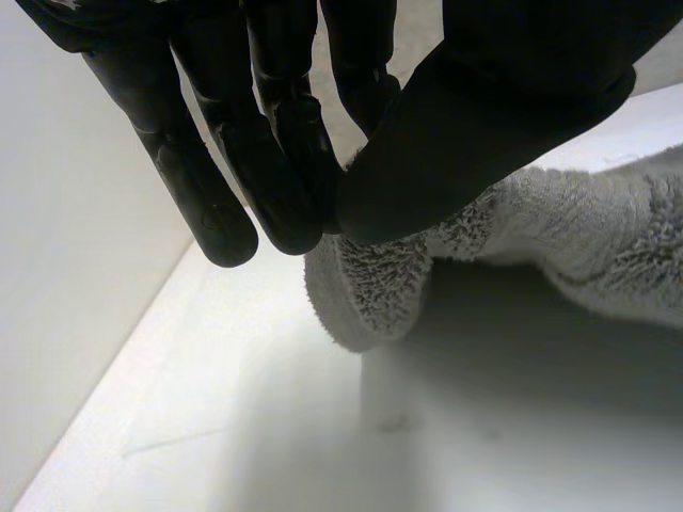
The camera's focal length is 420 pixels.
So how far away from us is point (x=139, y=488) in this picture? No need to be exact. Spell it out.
Two hundred sixty-six millimetres.
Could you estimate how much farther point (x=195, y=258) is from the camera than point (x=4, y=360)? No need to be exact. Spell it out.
Two hundred eighty-eight millimetres.
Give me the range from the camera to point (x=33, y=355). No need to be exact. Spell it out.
Three hundred thirty-four millimetres.
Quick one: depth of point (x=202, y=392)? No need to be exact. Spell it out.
Three hundred thirty-one millimetres.
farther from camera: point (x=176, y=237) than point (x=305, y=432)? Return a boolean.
True
